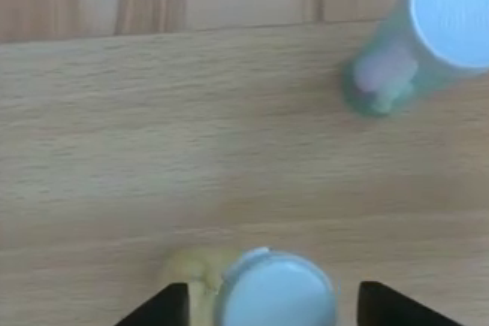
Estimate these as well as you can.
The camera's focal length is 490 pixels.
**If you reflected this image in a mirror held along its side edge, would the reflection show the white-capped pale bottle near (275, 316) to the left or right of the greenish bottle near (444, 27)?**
right

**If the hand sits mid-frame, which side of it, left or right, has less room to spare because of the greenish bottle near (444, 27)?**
right

